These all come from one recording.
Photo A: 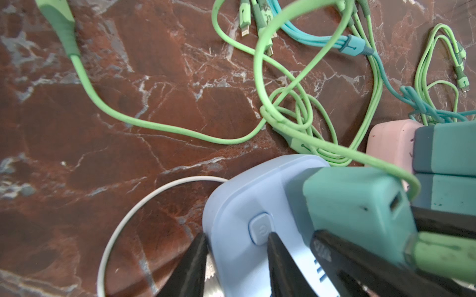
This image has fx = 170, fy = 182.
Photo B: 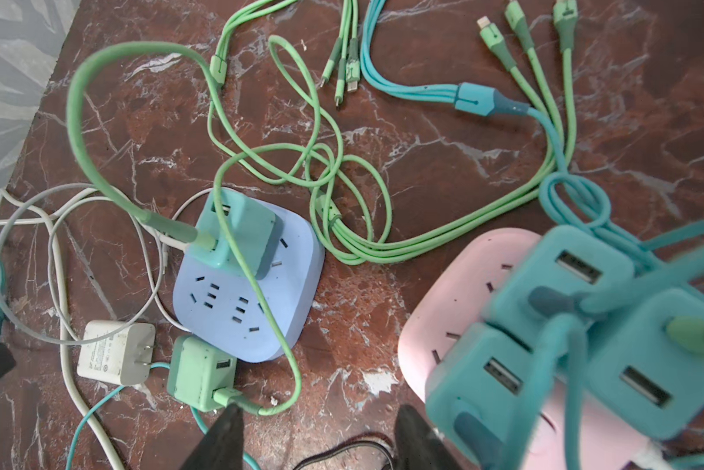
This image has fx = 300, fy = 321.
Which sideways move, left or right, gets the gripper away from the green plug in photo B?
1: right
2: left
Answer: 2
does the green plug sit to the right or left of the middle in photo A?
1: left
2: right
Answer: 1
